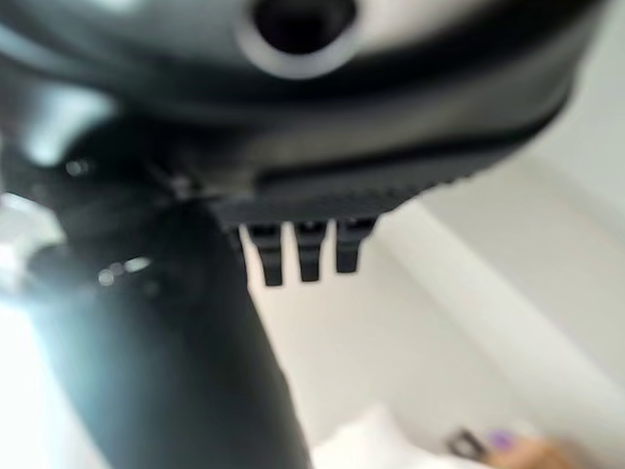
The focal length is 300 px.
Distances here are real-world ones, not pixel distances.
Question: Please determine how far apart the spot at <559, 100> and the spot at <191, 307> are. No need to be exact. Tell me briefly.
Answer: Looks like 9 cm.

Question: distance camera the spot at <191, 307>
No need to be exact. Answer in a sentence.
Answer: Its depth is about 7 cm.

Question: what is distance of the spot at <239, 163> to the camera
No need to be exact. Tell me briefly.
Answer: Estimated at 7 cm.

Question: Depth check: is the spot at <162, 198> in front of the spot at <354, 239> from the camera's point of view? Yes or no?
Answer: yes

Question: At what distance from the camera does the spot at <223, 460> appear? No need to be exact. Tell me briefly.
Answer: Estimated at 8 cm.

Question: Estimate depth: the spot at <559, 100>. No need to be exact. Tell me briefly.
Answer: Somewhere near 7 cm.

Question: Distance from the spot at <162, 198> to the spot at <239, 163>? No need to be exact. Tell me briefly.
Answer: Looks like 2 cm.

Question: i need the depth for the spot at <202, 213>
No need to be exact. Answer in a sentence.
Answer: The camera is 7 cm from the spot at <202, 213>.

